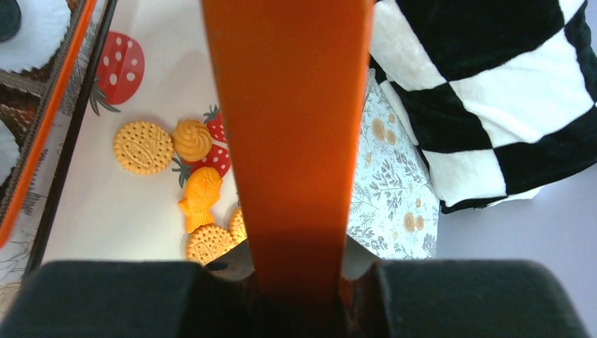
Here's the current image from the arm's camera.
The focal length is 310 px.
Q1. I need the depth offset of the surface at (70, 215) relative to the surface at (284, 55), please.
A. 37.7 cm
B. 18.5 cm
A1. B

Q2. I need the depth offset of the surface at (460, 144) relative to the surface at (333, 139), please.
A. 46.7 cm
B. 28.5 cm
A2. A

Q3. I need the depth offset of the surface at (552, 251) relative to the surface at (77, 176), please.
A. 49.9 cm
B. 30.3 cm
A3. B

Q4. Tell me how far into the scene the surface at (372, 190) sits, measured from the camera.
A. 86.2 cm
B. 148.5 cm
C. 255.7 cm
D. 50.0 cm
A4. D

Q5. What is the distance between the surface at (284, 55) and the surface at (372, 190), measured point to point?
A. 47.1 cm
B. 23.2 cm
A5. A

